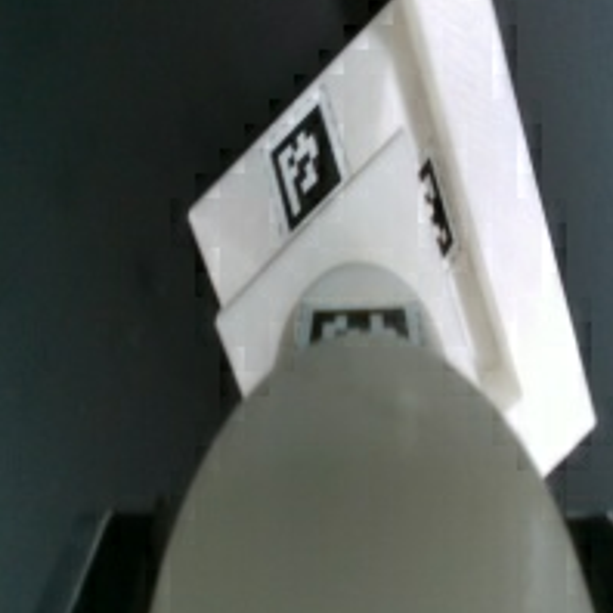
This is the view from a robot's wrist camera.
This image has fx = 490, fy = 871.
Between the spot at pixel column 153, row 487 and the spot at pixel column 518, row 233, the one lying at greater depth is the spot at pixel column 153, row 487.
The spot at pixel column 518, row 233 and the spot at pixel column 60, row 447 are 18.2 centimeters apart.
Depth comparison of the spot at pixel column 366, row 20 and the spot at pixel column 60, row 447: the farther is the spot at pixel column 60, row 447.
Weighing the spot at pixel column 518, row 147 against the spot at pixel column 193, row 91 for camera distance, the nearer is the spot at pixel column 518, row 147.
The distance between the lens and the spot at pixel column 521, row 283 is 16.1 centimeters.
